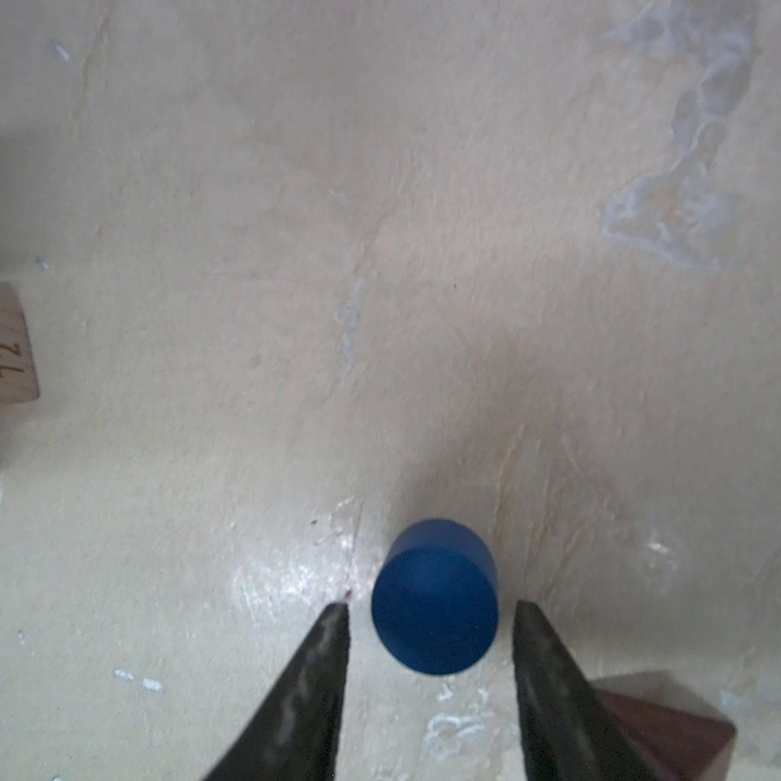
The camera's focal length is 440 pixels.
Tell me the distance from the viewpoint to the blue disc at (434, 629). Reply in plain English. About 102 millimetres.
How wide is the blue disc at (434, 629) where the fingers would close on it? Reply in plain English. Looks like 29 millimetres.
